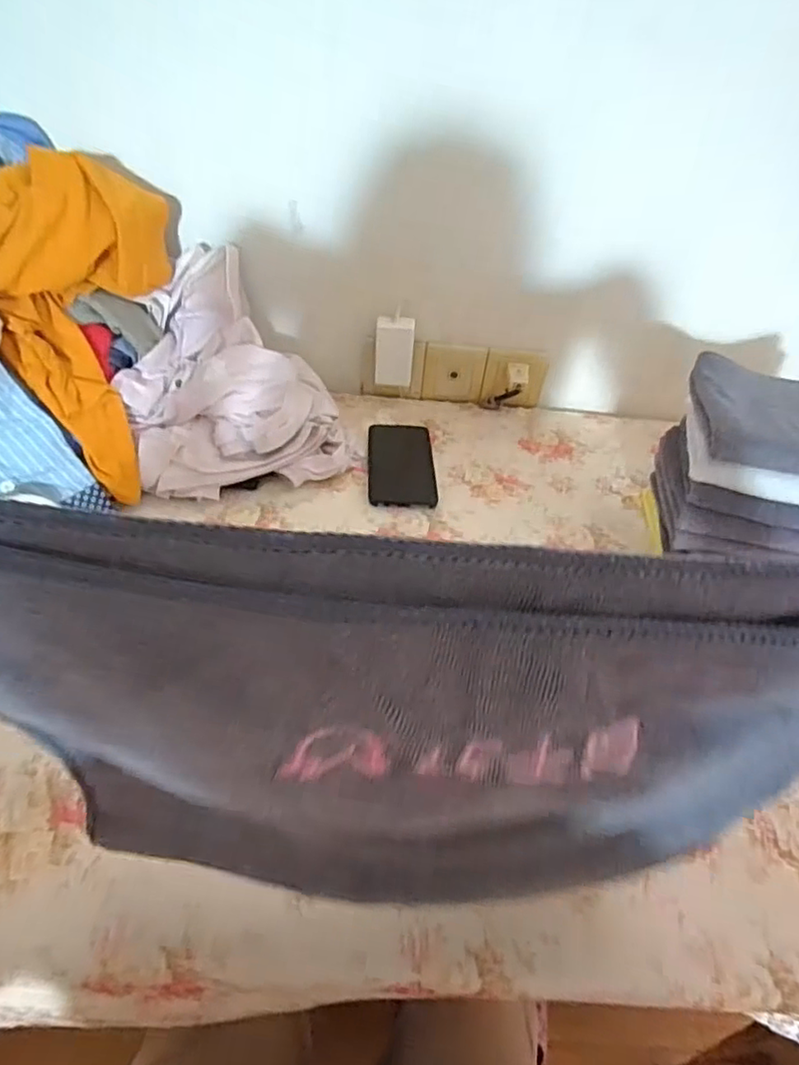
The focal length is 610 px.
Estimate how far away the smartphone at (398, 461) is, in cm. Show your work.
Edge pixels: (402, 424), (402, 508)
True size parallel to the image plane ≈ 10.2 cm
Size in pixels = 508 − 424 = 84 px
Distance from the camera = focal length × true size ÷ size in pixels = 610 × 10.2 ÷ 84 = 74.1 cm
